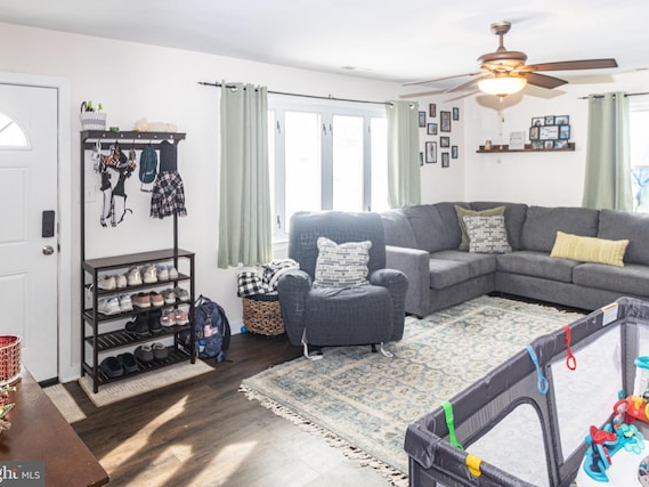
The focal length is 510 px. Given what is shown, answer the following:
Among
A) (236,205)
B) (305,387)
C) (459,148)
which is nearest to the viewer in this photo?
(305,387)

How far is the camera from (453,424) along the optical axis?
3.63ft

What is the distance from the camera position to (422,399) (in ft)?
10.2

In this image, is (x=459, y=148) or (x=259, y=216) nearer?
(x=259, y=216)

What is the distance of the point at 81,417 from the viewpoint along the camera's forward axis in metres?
2.96

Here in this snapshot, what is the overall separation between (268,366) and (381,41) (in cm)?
248

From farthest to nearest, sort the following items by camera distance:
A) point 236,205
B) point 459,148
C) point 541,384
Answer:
1. point 459,148
2. point 236,205
3. point 541,384

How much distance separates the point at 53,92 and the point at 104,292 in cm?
133

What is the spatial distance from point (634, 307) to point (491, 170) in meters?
4.65

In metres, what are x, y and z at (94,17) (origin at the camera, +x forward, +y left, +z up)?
(2.98, 1.35, 1.32)

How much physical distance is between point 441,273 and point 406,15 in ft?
7.99

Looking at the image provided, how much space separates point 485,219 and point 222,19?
12.1 feet

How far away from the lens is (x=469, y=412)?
117 centimetres

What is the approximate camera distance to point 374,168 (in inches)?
219

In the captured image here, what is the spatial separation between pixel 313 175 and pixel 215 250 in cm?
131

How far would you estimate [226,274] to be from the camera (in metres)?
4.30

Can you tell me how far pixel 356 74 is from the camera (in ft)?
16.4

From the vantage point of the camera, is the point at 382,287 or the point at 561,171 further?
the point at 561,171

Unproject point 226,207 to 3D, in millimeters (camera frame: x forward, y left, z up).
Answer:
(4135, 797, 297)

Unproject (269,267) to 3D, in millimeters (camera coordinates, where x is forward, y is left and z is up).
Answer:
(4342, 467, -205)

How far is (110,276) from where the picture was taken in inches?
133

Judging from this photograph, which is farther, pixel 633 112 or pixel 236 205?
pixel 633 112

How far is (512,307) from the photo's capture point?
5.01 m
